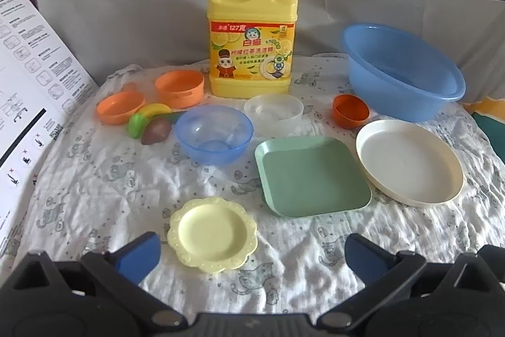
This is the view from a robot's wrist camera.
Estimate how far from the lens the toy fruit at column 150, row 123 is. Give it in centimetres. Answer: approximately 42.7 centimetres
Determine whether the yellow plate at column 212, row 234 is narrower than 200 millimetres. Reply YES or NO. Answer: YES
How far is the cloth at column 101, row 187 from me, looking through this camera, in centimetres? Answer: approximately 36.6 centimetres
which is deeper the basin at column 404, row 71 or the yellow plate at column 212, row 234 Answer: the basin
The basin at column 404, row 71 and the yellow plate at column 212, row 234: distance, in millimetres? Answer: approximately 583 millimetres
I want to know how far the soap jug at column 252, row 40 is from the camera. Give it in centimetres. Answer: approximately 45.2 centimetres
